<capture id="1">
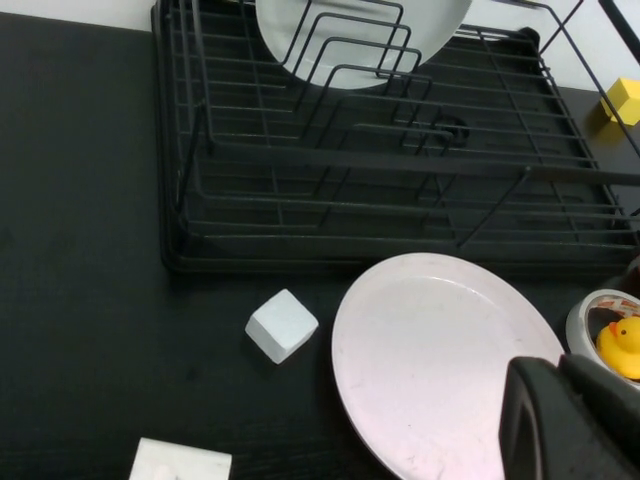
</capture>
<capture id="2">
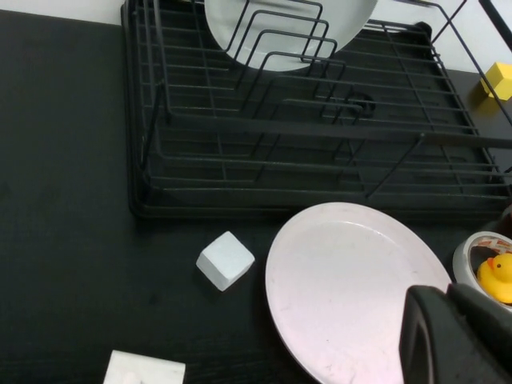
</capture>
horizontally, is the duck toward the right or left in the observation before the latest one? right
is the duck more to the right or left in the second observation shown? right
